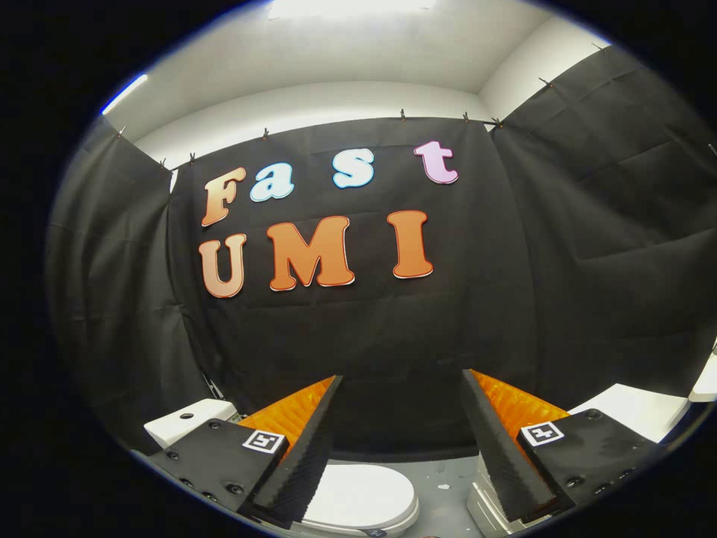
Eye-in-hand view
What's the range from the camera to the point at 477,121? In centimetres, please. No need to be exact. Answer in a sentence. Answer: Relative to the camera, the point at 477,121 sits at a depth of 107 centimetres.
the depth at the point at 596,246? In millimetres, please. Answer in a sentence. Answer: In this image, the depth of the point at 596,246 is roughly 616 millimetres.
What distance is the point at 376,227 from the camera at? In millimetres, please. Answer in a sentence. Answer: The point at 376,227 is at a depth of 1021 millimetres.
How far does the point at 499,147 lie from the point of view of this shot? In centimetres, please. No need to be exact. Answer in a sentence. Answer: The depth of the point at 499,147 is 104 centimetres.
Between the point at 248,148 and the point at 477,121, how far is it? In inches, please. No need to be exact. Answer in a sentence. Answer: Between the point at 477,121 and the point at 248,148, the distance is 53 inches.
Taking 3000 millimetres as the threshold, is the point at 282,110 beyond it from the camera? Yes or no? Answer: no
